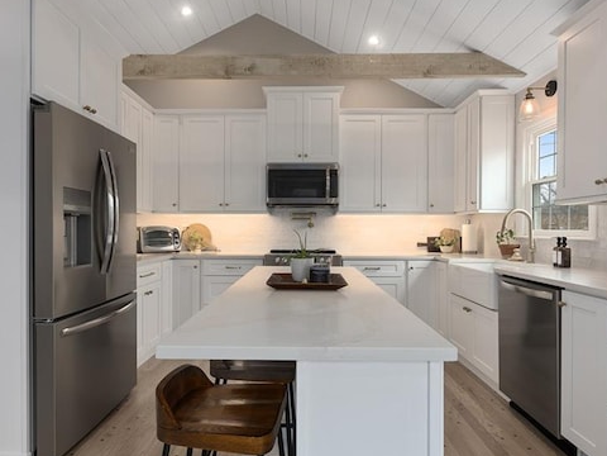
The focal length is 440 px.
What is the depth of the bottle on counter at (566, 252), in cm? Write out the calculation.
Opposite edges: (564, 236), (566, 268)
Actual size ≈ 21.3 cm
Apparent size = √((566 − 564)² + (268 − 236)²) = 32 px
Depth = focal length × actual size ÷ apparent size = 440 × 21.3 ÷ 32 = 292.9 cm
